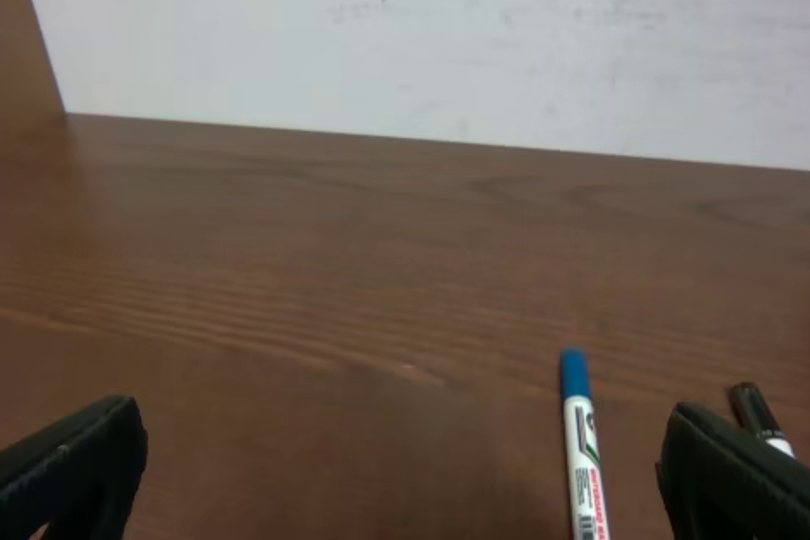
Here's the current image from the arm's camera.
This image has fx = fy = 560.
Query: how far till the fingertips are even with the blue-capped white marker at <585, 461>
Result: About 4.6 inches
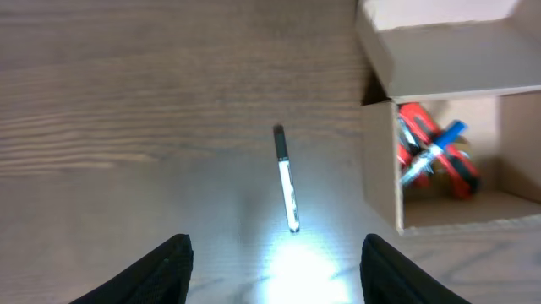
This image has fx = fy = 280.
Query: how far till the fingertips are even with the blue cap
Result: About 9.3 inches
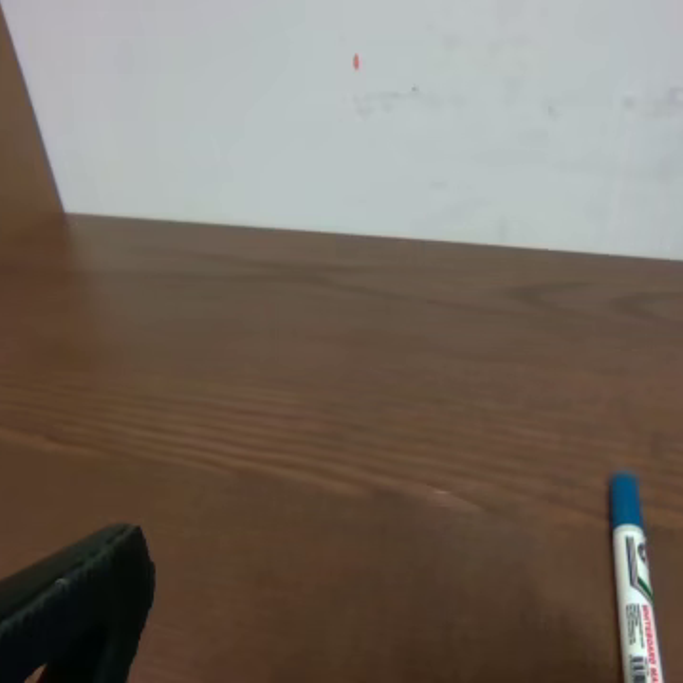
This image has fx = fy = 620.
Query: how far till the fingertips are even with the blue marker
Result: About 4.6 inches
